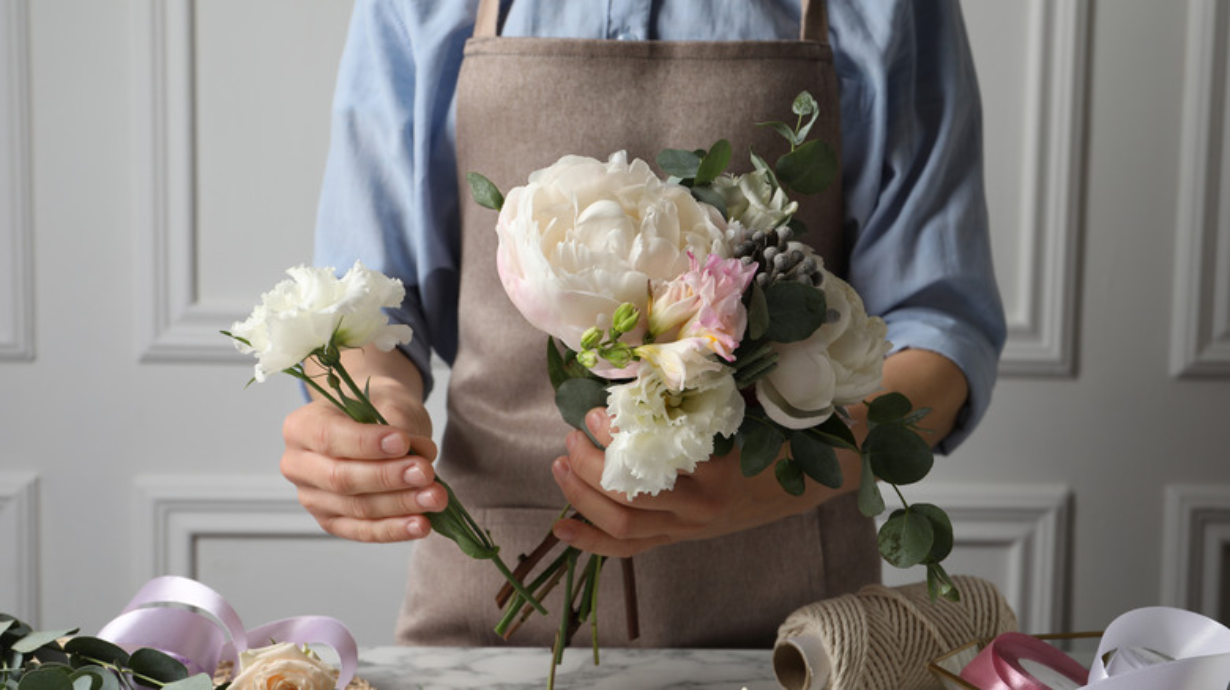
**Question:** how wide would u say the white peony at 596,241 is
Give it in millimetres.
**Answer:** 110 mm.

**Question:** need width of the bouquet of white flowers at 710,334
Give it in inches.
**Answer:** 11.3 in.

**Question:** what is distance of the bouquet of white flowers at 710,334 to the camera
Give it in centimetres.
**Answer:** 74.2 cm.

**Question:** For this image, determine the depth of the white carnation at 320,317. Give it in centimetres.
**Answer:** 81.0 cm.

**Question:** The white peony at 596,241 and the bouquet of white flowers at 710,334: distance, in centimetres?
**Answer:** 7.8 cm.

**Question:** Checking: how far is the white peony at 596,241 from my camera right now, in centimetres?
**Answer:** 77.6 cm.

